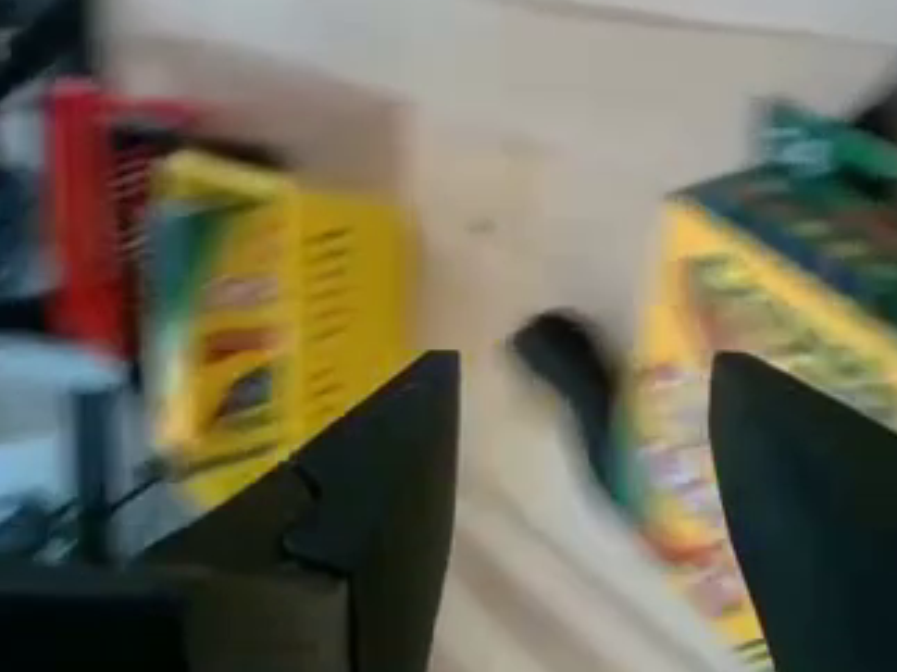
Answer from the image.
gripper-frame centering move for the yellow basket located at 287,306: Left by 8.2 cm, down by 7.5 cm
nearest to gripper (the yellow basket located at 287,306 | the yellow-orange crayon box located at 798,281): The yellow-orange crayon box
